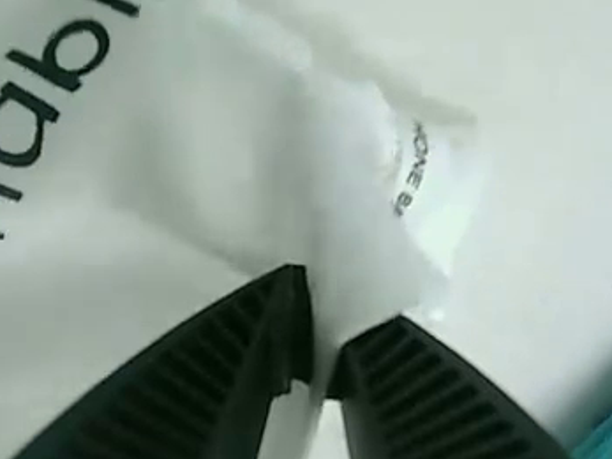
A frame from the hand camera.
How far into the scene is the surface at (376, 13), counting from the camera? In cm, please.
Maybe 16.7 centimetres.

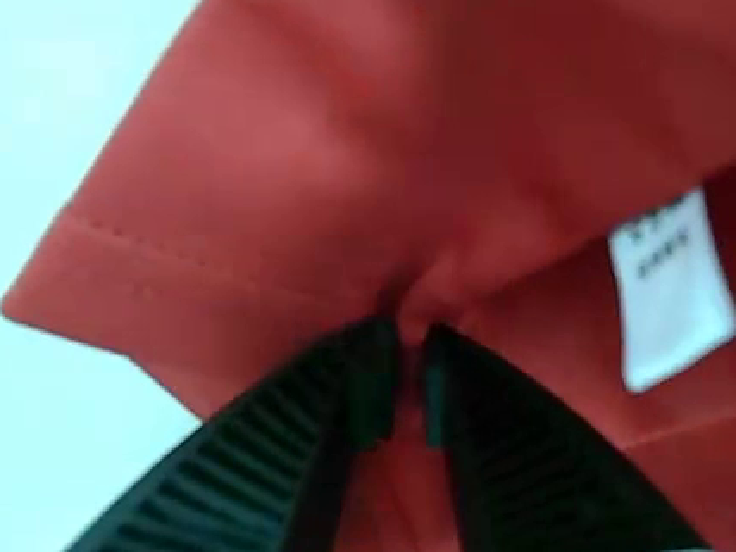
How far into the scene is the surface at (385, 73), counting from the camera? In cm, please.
Maybe 10.7 centimetres.

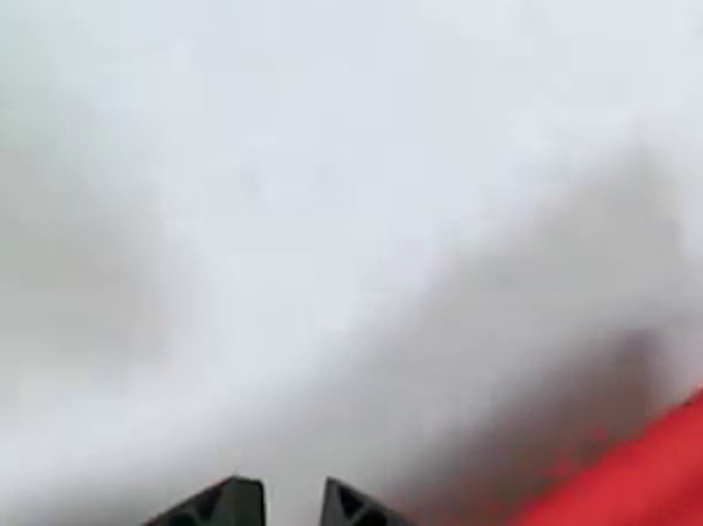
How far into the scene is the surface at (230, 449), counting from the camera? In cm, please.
Maybe 15.7 centimetres.

